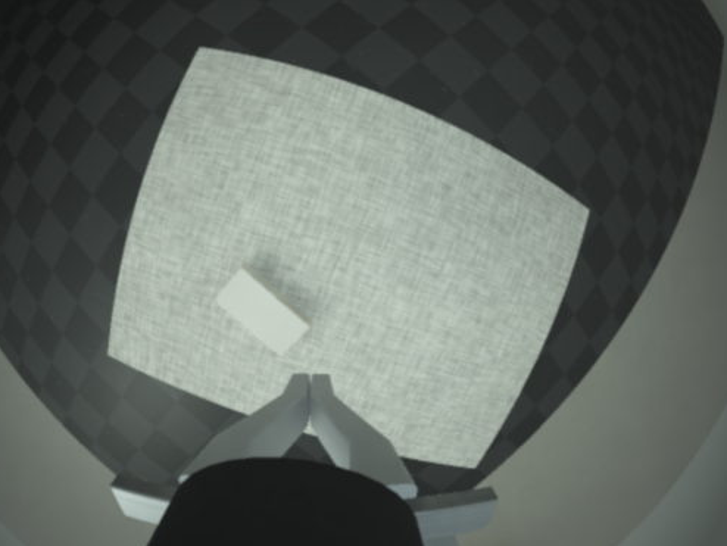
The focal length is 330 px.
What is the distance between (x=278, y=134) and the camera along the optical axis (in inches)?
8.60

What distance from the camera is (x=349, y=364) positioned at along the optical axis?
24.7 centimetres

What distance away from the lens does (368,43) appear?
218mm

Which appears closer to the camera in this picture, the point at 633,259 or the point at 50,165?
the point at 50,165

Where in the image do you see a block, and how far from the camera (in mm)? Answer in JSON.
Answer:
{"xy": [264, 309], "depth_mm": 215}

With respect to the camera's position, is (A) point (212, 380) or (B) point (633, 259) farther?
(B) point (633, 259)

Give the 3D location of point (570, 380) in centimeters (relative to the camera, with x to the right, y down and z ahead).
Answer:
(21.8, 10.7, 28.1)

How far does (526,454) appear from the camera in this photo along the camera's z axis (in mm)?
1420

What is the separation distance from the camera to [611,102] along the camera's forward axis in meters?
0.250

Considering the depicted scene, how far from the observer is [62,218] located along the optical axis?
0.200 metres

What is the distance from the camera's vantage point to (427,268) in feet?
0.802

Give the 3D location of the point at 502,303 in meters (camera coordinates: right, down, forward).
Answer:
(0.117, 0.024, 0.257)

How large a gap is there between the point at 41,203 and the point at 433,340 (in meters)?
0.380

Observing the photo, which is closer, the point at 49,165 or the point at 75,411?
the point at 49,165

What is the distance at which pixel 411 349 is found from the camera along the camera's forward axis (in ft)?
0.825

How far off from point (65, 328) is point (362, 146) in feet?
1.029

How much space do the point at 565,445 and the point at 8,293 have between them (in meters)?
2.233

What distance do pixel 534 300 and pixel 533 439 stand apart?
161.2cm
